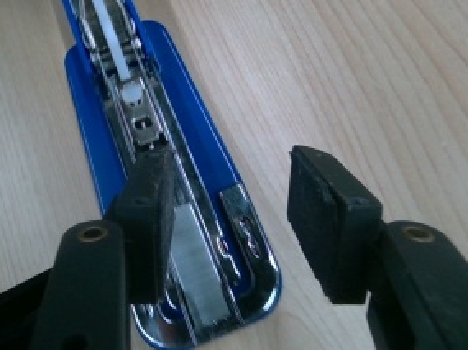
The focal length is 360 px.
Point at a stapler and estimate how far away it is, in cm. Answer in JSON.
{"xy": [140, 110], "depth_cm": 12.7}
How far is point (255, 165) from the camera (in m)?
0.153
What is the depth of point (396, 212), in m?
0.148
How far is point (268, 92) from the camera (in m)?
0.162
